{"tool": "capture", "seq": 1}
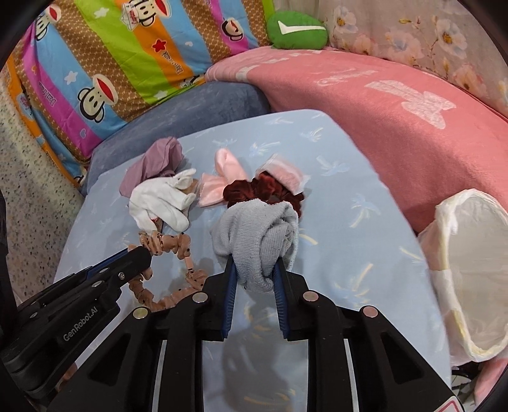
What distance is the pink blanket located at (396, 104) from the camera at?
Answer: 26.6 cm
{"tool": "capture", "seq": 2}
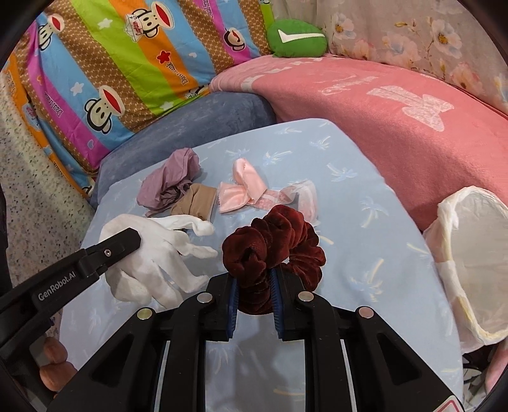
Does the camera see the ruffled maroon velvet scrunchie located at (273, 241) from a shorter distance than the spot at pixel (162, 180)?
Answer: Yes
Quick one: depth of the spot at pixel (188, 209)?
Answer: 27.4 cm
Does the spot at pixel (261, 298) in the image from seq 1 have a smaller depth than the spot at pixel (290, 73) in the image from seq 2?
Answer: Yes
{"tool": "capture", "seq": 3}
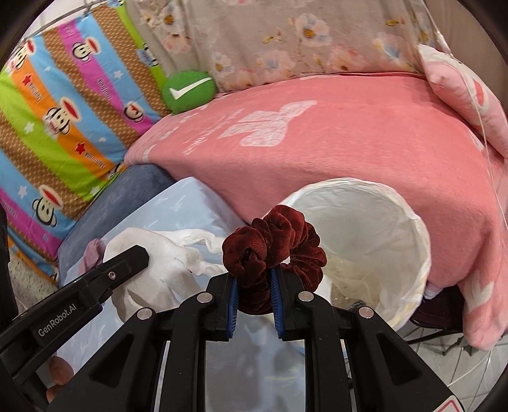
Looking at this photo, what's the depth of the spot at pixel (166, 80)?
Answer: 100.4 cm
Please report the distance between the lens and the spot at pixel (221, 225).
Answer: 36.0 cm
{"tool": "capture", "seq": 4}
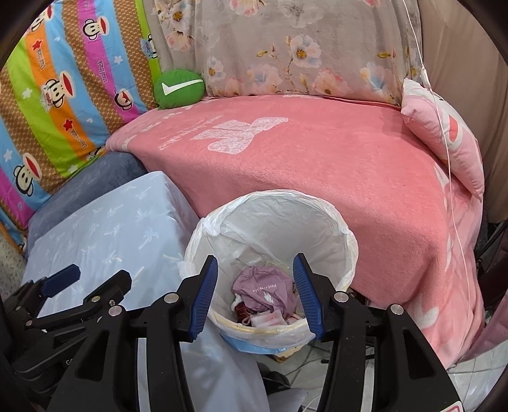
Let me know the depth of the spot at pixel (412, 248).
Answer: 24.5 cm
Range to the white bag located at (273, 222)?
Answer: 39.1 cm
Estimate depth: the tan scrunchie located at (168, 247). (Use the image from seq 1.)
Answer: 15.2 cm
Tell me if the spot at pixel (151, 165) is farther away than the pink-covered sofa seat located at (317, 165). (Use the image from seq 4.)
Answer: Yes
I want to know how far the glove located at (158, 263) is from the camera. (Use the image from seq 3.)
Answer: 13.1 cm
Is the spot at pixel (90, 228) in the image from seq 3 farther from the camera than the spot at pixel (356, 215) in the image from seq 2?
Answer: Yes
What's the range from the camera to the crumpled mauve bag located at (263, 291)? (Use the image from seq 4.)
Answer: 36.6 cm
